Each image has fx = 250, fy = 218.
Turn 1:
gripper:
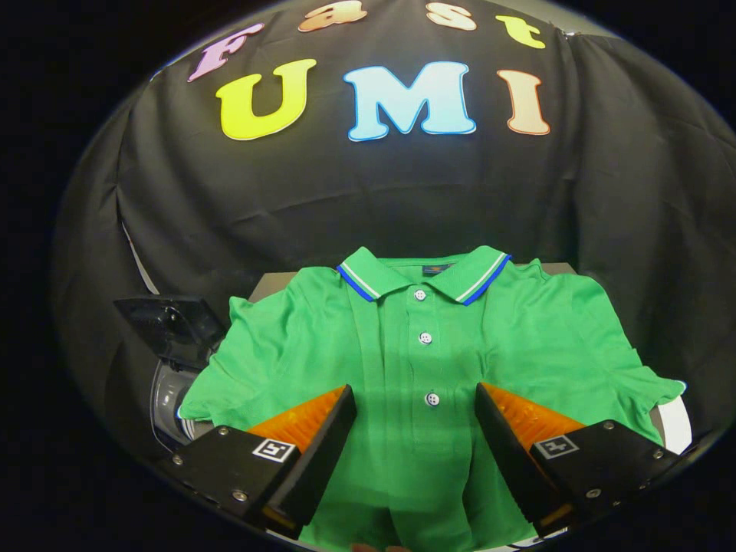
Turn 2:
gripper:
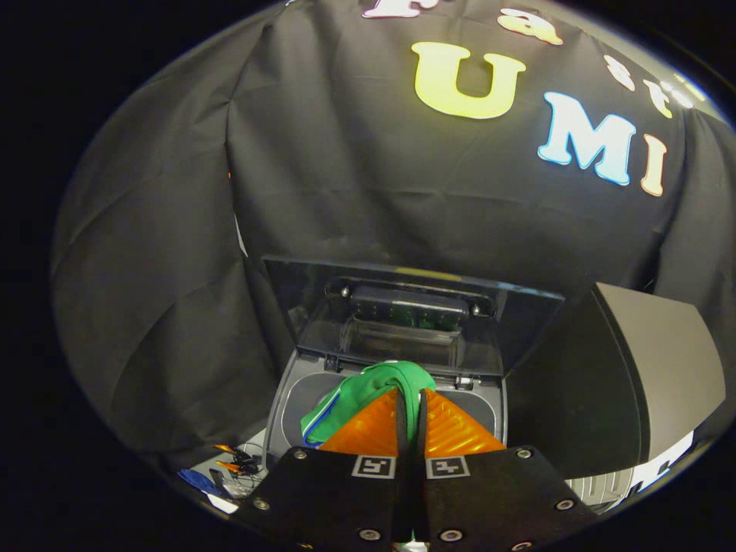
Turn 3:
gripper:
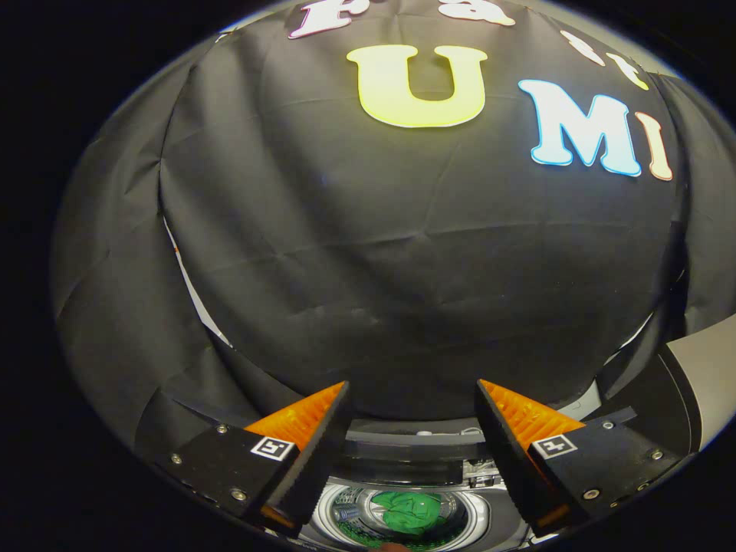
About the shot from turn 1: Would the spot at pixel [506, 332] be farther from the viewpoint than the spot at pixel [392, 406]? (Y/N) Y
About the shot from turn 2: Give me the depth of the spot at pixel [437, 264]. 80.0 cm
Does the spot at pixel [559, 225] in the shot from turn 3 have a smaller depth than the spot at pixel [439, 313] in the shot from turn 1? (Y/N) N
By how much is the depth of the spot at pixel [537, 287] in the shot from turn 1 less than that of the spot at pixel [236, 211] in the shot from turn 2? 41.2 cm
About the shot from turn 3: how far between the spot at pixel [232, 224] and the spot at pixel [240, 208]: 4.3 cm
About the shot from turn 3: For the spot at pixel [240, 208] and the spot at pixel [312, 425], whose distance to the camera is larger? The spot at pixel [240, 208]
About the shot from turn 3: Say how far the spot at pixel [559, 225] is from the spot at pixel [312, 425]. 67.3 cm
